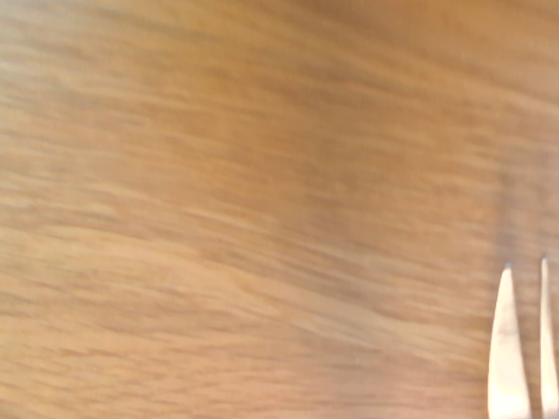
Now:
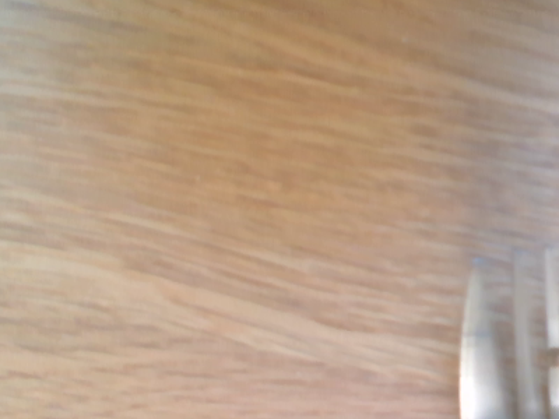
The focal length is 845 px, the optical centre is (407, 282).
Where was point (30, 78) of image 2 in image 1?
[120, 82]
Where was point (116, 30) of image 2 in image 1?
[200, 39]
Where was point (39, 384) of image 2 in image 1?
[120, 363]
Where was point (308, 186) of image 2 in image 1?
[371, 188]
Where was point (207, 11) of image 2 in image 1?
[284, 25]
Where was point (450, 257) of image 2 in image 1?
[500, 257]
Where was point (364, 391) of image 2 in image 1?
[416, 378]
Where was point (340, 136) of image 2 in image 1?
[402, 142]
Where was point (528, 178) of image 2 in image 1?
out of view
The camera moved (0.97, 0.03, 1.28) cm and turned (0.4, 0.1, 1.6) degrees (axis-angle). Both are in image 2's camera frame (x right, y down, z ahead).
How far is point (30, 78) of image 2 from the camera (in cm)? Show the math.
Same point in image 1: (120, 82)
Lens distortion: small
Without the rotation = (120, 82) rotated by (-0.4, -0.1, -1.6) degrees = (113, 96)
Parallax in x = 113 − 30 = 83 px
Pixels from centre = 113 − 407 = -294 px
Depth = (focal length × move right − pixels from centre × move ahead) / parallax = (845 × 0.97 − (-294) × 1.28) / 83 = (819.65 − (-376.32)) / 83 = 1195.97 / 83 = 14.4 cm
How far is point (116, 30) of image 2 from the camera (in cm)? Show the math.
Same point in image 1: (200, 39)
Lens distortion: small
Without the rotation = (200, 39) rotated by (-0.4, -0.1, -1.6) degrees = (192, 51)
Parallax in x = 192 − 116 = 76 px
Pixels from centre = 192 − 407 = -215 px
Depth = (focal length × move right − pixels from centre × move ahead) / parallax = (845 × 0.97 − (-215) × 1.28) / 76 = (819.65 − (-275.2)) / 76 = 1094.85 / 76 = 14.4 cm
